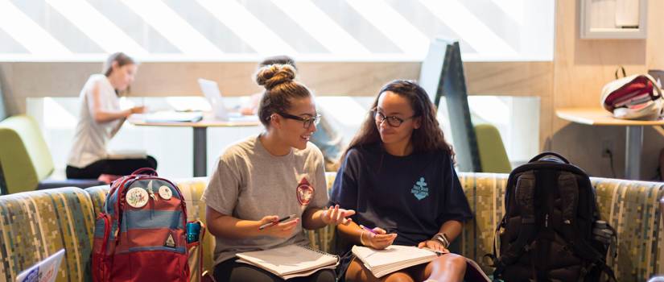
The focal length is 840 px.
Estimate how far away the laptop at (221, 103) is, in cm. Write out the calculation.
Edge pixels: (198, 78), (230, 119)
True size ≈ 32.5 cm
Size in pixels = √((230 - 198)² + (119 - 78)²) = 52 px
Depth = focal length · true size / size in pixels = 840 · 32.5 / 52 = 525.0 cm
